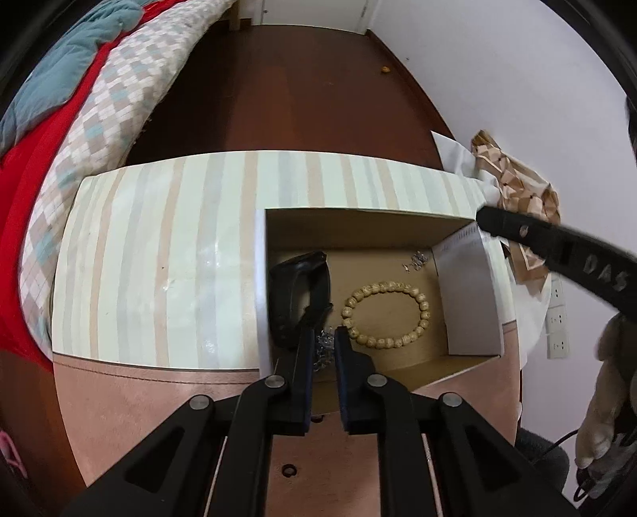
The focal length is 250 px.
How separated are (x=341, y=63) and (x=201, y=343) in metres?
1.570

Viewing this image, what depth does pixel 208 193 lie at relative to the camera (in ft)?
0.691

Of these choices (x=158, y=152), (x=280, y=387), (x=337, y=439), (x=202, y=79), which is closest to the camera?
(x=280, y=387)

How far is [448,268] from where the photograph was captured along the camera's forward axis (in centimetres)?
21.8

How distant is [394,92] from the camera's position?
1.055 meters

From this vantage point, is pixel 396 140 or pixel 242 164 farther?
pixel 396 140

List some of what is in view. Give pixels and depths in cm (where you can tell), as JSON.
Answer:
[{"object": "open white box", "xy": [470, 302], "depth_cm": 18.8}, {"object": "striped cloth", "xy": [159, 247], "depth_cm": 18.7}, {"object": "wooden bead bracelet", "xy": [384, 310]}, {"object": "pink cloth", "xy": [139, 402], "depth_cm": 14.6}, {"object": "black band", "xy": [303, 290]}, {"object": "silver chain", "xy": [325, 346]}]

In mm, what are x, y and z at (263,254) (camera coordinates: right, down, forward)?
(-31, -9, 132)

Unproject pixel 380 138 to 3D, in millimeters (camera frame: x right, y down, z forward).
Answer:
(249, -550, 894)

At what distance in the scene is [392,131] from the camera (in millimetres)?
928

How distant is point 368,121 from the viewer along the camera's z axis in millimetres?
913

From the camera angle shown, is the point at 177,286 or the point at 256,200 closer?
the point at 177,286

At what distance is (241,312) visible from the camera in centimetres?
18.9

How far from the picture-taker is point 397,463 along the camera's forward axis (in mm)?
40

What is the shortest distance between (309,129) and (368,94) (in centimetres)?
48.2

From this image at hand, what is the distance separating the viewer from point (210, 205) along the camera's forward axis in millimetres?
208

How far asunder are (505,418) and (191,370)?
1.217 feet

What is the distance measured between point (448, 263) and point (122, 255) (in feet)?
1.040
